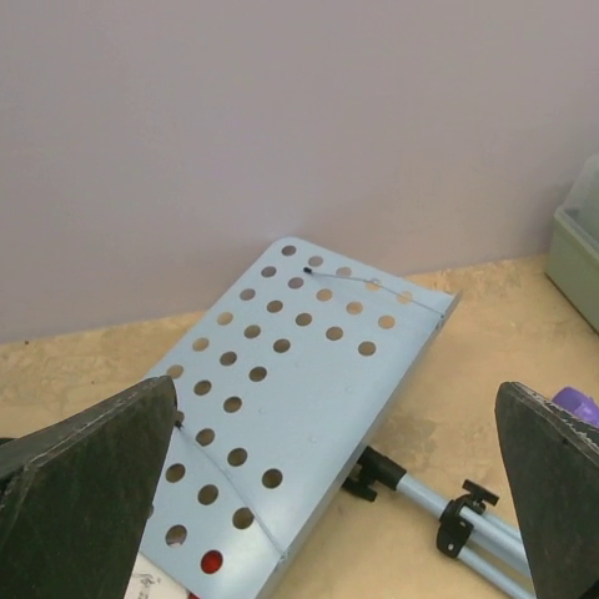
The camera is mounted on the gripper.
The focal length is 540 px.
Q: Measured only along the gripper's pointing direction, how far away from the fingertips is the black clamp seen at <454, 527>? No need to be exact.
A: approximately 0.10 meters
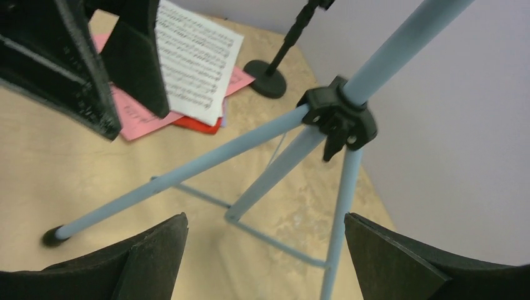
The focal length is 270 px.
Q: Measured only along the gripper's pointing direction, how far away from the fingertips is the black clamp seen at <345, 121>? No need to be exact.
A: approximately 0.07 meters
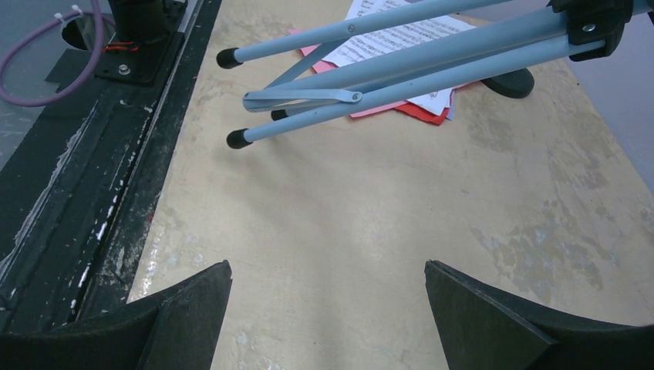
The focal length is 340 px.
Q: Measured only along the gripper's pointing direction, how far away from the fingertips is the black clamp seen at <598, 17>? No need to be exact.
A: approximately 0.12 meters
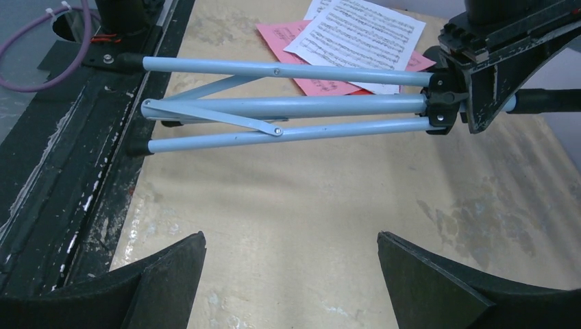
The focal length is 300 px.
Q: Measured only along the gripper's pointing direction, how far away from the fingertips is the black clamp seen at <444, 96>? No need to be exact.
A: approximately 0.16 meters
